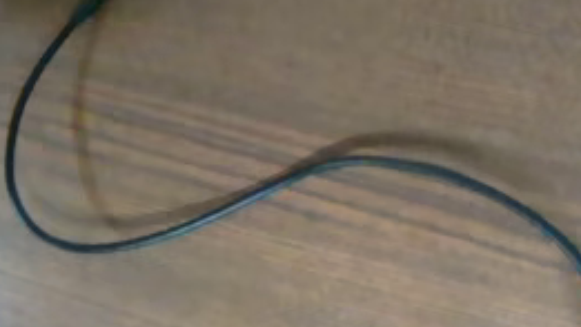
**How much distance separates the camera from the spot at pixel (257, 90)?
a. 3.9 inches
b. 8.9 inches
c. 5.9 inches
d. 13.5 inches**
d

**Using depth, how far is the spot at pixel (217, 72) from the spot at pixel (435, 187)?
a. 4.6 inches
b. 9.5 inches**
a

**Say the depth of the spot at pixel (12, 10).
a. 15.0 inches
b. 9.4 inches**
a

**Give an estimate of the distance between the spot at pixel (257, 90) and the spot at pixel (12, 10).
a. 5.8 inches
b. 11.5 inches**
a

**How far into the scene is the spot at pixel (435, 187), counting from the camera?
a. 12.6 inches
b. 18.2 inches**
a

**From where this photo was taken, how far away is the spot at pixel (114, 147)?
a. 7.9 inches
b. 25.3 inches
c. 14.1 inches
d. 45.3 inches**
c

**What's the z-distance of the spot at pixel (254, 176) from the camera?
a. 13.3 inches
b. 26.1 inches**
a

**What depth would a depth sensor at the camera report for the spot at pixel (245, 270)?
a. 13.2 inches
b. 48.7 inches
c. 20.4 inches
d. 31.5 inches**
a

